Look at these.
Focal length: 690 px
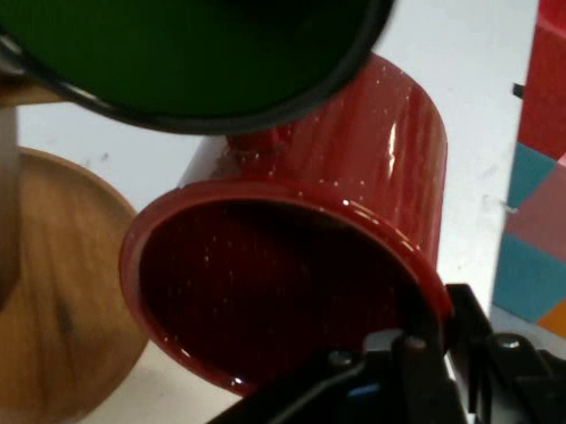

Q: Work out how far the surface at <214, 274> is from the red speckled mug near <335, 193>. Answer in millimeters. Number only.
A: 82
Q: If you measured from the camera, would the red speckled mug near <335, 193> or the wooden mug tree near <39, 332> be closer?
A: red speckled mug
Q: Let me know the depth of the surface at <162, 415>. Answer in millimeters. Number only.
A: 307
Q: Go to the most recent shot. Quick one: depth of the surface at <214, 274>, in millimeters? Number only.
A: 225
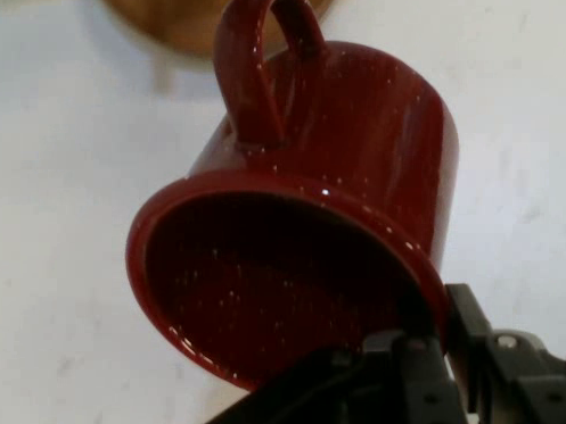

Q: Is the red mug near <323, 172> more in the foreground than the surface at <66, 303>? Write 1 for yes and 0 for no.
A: 1
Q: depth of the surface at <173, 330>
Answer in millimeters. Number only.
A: 207
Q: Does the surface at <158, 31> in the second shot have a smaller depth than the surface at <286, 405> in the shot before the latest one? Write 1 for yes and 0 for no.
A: 0
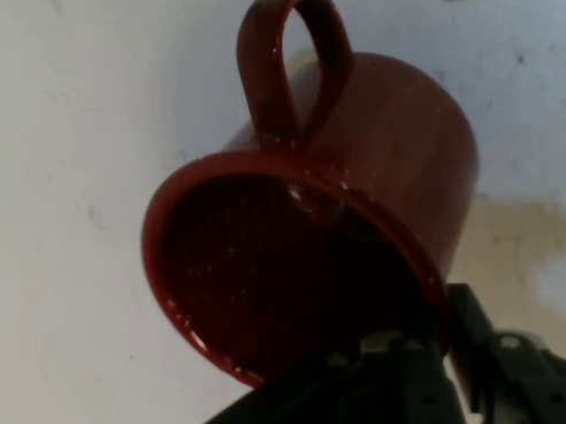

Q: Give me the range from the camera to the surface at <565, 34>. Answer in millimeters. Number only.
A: 257
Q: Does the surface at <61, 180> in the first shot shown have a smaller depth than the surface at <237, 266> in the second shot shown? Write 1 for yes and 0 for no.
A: 0
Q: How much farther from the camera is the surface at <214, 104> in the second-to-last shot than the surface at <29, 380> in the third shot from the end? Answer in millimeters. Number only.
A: 76
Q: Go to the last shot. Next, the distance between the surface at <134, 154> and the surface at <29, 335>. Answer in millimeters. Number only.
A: 117
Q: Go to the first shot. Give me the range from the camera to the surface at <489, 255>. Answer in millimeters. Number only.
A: 409
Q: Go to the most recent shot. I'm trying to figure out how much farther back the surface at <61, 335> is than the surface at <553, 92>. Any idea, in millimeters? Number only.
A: 98
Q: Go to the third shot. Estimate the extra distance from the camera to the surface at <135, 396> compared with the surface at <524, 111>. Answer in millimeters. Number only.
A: 85
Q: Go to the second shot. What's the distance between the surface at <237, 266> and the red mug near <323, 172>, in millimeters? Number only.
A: 80
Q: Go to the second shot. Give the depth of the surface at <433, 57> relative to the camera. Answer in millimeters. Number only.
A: 362
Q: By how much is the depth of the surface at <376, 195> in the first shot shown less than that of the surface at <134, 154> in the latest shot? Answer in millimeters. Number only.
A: 167
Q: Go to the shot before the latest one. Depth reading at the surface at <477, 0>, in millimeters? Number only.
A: 361
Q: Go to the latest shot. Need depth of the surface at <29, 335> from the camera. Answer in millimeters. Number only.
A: 366
